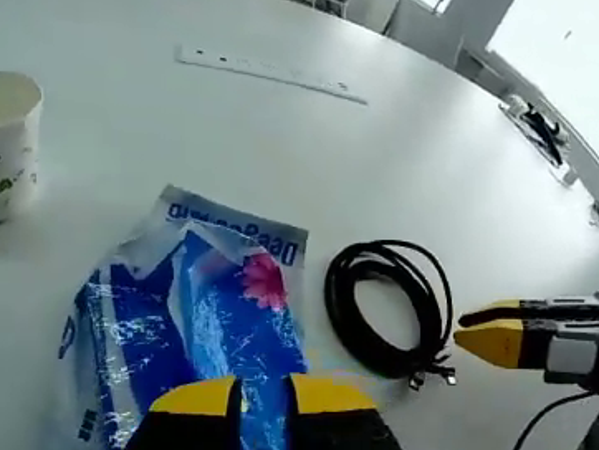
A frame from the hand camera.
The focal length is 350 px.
Input: If I'm looking through this camera, how far away is the point at (x=57, y=351)?
Output: approximately 0.143 m
Input: Would you say the point at (x=373, y=81) is behind the point at (x=402, y=381), depth-wise, from the camera's view?
Output: yes
Input: I'm wondering how far the point at (x=58, y=106) is from the point at (x=52, y=333).
Output: approximately 0.218 m
